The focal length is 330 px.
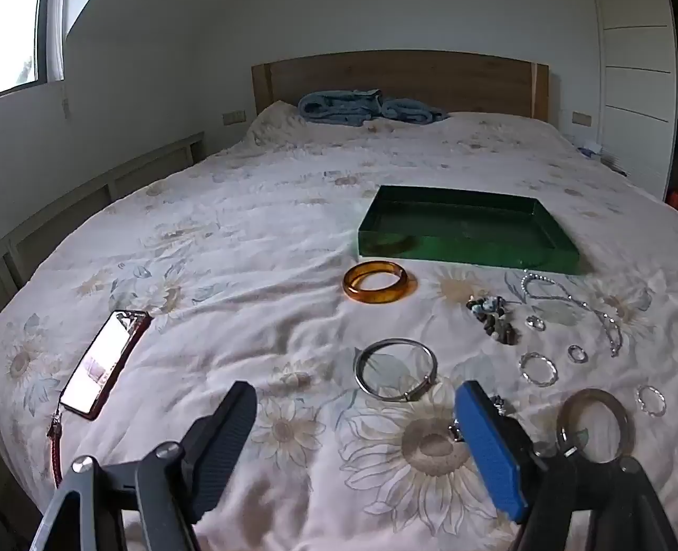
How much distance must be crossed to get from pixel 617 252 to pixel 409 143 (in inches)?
37.33

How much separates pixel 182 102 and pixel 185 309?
1988 millimetres

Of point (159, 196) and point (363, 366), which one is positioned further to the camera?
point (159, 196)

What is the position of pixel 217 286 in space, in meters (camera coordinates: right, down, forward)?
(-0.155, 0.013, 0.395)

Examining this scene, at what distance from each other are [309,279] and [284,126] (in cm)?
139.0

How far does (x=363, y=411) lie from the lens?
0.766 feet

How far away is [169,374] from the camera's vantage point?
0.28 metres

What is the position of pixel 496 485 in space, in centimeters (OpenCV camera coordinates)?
(4.3, 5.8, 6.8)

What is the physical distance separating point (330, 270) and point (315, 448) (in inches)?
9.13

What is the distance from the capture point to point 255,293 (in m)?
0.37

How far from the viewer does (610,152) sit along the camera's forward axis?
1516 millimetres

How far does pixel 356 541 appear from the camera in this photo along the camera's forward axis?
0.15 m

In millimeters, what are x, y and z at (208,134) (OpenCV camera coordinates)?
(-939, -1015, 2041)

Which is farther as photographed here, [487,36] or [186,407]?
[487,36]

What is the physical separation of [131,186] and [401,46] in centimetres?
172.6

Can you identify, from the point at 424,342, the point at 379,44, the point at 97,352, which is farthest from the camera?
the point at 379,44

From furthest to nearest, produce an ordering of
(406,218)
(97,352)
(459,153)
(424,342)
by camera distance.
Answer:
1. (459,153)
2. (406,218)
3. (97,352)
4. (424,342)

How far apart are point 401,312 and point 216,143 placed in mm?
2222

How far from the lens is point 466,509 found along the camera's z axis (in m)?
0.15

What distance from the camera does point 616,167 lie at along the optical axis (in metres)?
1.47

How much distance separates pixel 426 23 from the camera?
1480 millimetres

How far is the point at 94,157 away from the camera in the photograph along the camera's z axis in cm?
112.3

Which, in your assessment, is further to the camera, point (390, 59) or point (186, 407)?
point (390, 59)
